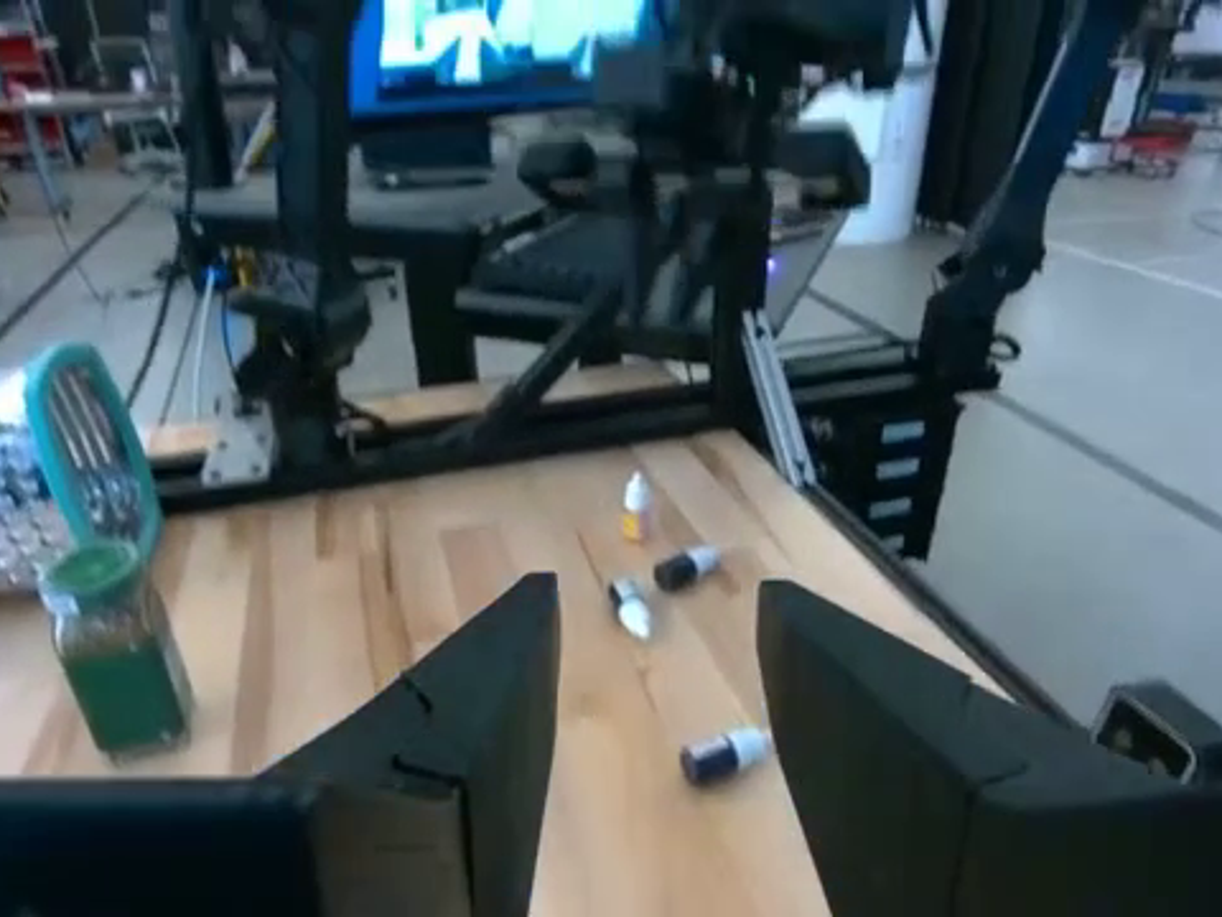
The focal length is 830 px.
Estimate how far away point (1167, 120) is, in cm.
527.7
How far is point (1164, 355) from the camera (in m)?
2.998
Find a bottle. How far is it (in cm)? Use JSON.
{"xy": [100, 597], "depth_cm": 37.5}
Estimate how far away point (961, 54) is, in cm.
336.1
